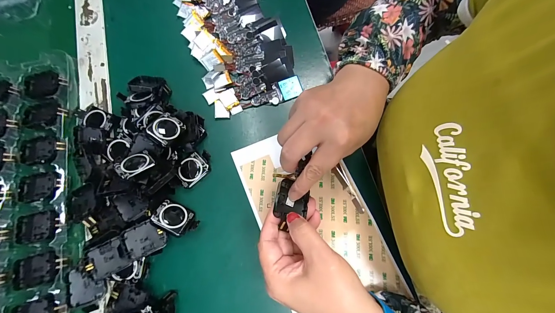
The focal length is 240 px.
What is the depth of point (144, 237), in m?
0.249
